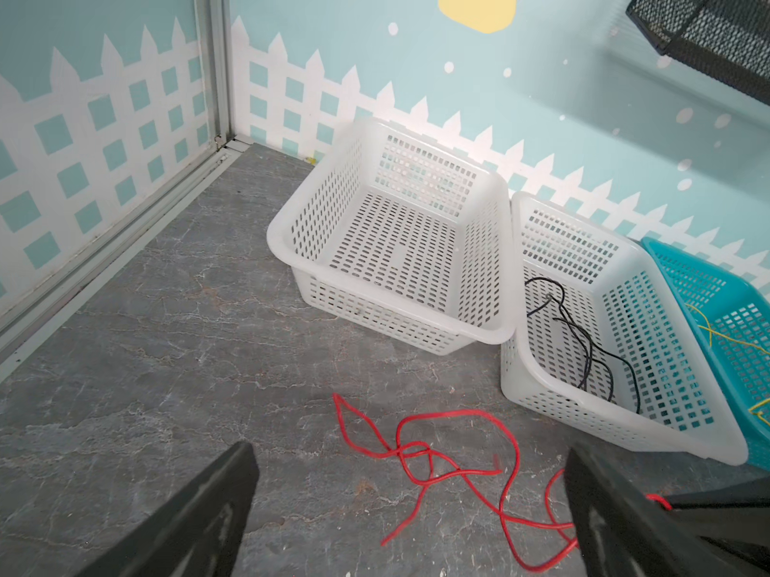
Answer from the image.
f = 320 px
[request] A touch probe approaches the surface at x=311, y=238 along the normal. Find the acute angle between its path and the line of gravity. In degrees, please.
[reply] 75°.
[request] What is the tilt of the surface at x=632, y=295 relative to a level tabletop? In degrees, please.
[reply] 76°.
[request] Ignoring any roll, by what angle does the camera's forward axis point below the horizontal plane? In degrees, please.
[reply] 46°.
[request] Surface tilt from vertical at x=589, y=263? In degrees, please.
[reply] 13°.
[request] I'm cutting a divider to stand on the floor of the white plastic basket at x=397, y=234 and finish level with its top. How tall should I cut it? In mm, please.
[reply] 101 mm.
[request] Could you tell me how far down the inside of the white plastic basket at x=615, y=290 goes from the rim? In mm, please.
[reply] 103 mm.
